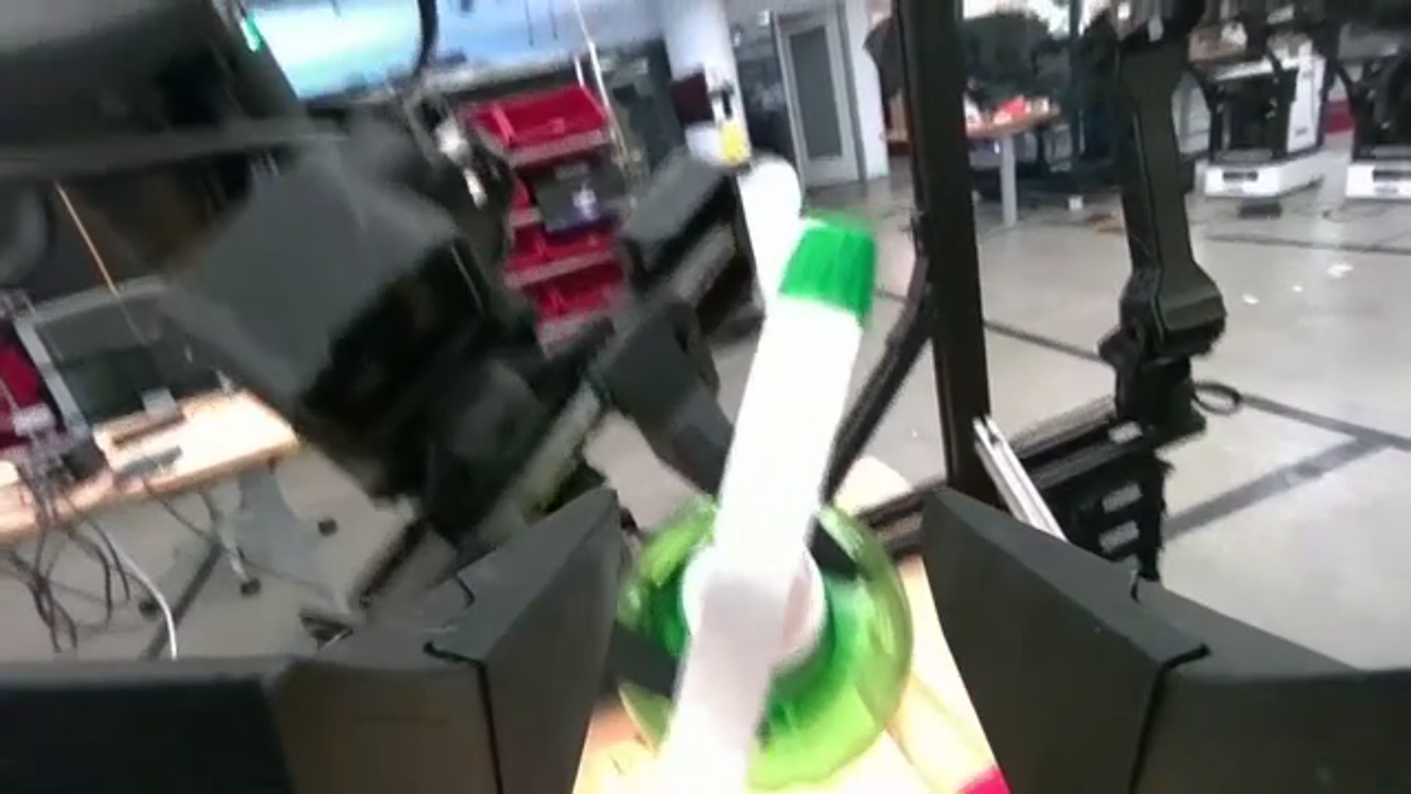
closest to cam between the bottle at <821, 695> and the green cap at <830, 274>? The green cap
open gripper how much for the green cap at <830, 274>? 13 millimeters
